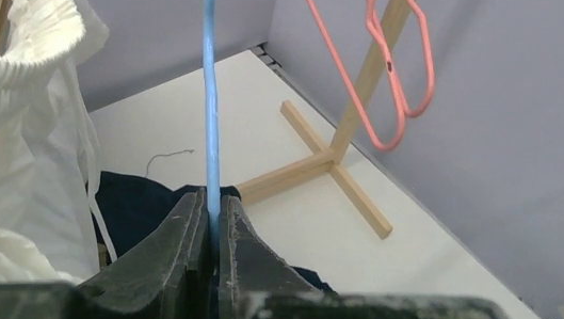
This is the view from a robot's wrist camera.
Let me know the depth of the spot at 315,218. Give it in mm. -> Around 671 mm
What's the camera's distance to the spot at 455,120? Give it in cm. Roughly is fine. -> Around 68 cm
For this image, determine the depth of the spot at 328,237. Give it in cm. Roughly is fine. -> Around 66 cm
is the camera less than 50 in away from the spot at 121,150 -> Yes
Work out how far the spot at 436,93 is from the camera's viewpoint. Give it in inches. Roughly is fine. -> Around 27 in
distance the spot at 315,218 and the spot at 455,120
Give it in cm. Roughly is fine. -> Around 24 cm
